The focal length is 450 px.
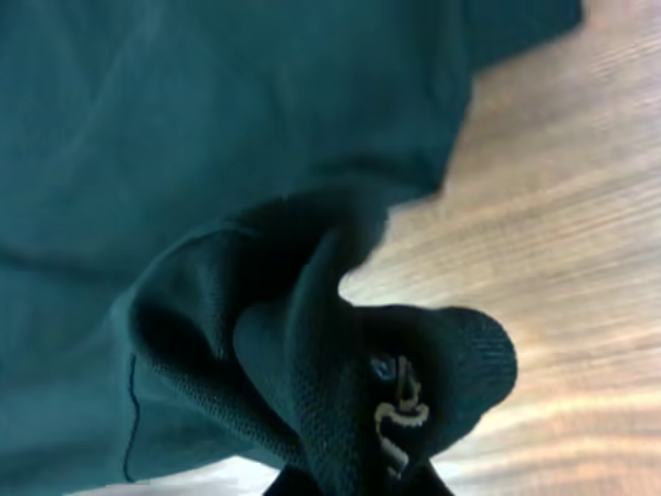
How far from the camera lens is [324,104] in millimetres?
216

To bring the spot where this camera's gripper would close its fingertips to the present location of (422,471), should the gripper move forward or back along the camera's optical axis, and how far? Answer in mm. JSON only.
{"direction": "back", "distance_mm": 35}

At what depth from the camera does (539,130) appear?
0.190 m

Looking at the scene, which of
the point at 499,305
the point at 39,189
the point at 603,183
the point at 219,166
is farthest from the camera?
the point at 39,189

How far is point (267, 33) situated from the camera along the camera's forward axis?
214 millimetres

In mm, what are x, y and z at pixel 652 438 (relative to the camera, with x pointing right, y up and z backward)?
(158, -94, -205)

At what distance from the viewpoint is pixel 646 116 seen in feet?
0.569

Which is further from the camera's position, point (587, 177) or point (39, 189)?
point (39, 189)

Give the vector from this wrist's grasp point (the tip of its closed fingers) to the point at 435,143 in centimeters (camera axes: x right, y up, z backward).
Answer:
(4.2, 8.4, -11.3)

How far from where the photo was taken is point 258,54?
0.219 meters

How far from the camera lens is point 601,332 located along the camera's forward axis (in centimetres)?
20.1

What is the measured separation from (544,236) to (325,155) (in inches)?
4.44

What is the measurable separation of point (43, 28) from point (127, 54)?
0.201ft

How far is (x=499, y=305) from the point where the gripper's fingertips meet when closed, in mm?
144

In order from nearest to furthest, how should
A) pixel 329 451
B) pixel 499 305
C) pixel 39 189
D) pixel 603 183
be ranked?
pixel 329 451 < pixel 603 183 < pixel 499 305 < pixel 39 189

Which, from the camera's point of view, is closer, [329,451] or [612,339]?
[329,451]

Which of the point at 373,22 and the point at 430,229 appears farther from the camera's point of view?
the point at 430,229

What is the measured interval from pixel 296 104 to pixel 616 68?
142mm

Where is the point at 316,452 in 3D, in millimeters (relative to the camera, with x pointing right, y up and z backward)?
(-2, -30, -65)

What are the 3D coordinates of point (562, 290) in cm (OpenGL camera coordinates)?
(11.0, -2.0, -20.3)

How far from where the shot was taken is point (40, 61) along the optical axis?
273mm

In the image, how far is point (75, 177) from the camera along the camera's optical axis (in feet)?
0.934

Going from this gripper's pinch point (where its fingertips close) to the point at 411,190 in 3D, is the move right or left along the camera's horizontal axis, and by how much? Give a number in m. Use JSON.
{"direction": "right", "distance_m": 0.032}

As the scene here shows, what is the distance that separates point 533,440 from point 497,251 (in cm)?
10.5

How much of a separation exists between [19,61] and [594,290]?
0.343 metres

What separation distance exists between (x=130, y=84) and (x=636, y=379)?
301 millimetres

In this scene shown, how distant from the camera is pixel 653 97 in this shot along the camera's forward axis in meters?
0.171
